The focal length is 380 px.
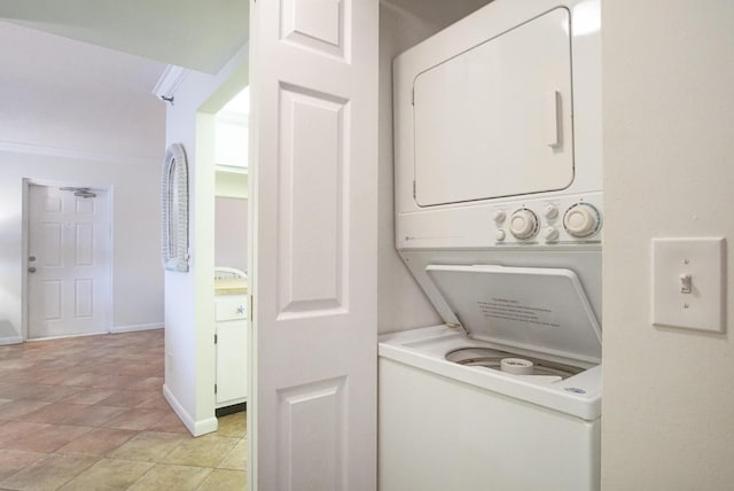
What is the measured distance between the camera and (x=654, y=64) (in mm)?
542

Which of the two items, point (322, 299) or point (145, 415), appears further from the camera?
point (145, 415)

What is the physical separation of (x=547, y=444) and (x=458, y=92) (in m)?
0.98

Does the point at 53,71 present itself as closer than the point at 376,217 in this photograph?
No

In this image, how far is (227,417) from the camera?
275 cm

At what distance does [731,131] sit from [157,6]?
195cm

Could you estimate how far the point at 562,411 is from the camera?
788 millimetres

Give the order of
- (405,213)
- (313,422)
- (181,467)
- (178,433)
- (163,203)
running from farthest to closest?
(163,203), (178,433), (181,467), (405,213), (313,422)

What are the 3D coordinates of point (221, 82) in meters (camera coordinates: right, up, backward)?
(-0.82, 0.92, -2.12)

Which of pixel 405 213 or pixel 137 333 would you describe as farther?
pixel 137 333

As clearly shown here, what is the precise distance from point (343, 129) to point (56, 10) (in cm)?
144

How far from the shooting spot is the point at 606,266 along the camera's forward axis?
59 cm

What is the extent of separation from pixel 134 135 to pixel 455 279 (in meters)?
4.54

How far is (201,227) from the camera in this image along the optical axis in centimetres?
251

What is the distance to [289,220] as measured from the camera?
3.65ft

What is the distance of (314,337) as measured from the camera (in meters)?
1.16

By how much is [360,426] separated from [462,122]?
40.7 inches

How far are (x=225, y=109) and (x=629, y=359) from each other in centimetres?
307

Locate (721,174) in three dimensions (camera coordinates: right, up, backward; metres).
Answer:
(0.45, 0.09, -0.48)

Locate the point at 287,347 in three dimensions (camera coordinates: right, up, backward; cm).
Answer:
(-23, -30, -110)

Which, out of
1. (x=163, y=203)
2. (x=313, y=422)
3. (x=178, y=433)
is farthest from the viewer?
(x=163, y=203)

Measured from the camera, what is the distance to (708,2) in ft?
1.61

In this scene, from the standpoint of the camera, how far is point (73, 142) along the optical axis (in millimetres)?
4672
